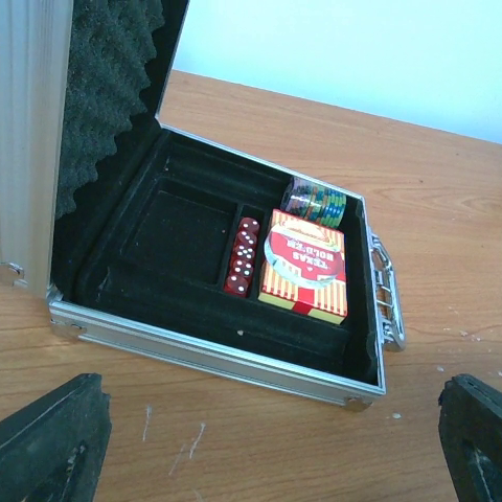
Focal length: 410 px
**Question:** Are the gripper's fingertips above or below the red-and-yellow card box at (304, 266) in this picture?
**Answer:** below

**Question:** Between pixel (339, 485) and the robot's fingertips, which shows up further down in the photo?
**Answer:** pixel (339, 485)

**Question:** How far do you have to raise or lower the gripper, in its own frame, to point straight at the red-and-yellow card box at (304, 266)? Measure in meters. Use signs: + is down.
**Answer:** 0.066

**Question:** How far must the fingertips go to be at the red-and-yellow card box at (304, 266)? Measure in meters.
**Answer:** 0.214

